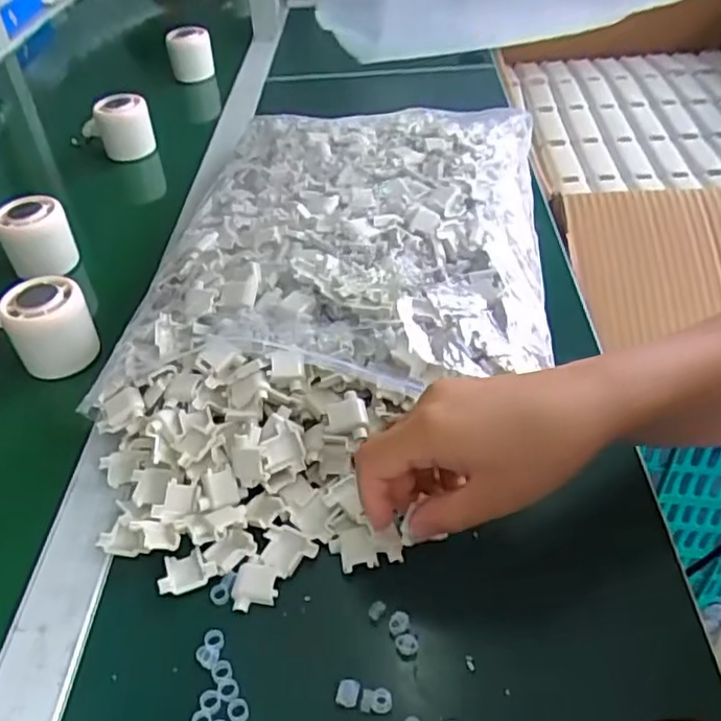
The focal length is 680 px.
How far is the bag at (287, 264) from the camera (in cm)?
53.0
